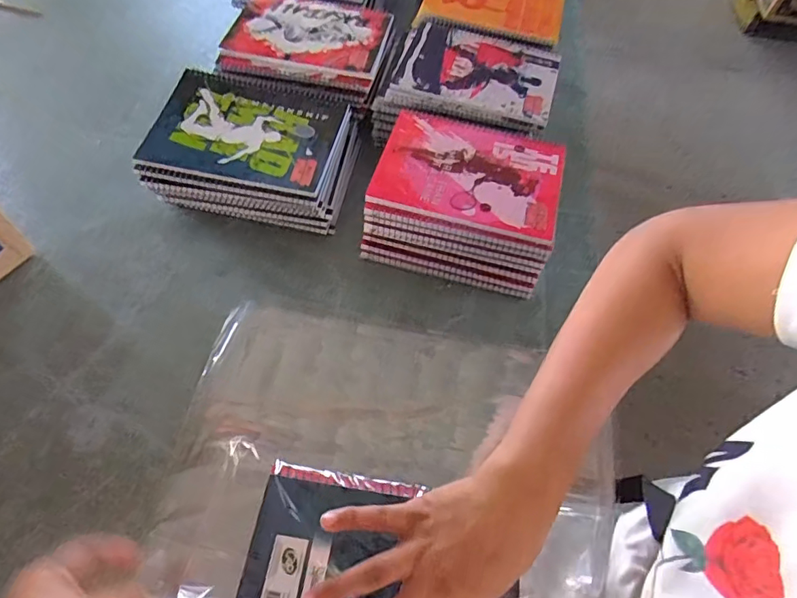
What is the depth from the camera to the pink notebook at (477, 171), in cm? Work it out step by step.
Edge pixels: (380, 157), (560, 198)
Real size across the line of sight ≈ 20.3 cm
Size in the image = √((560 - 380)² + (198 - 157)²) = 185 px
Focal length ≈ 510 px
Depth = focal length · real size / size in the image = 510 · 20.3 / 185 = 56.0 cm
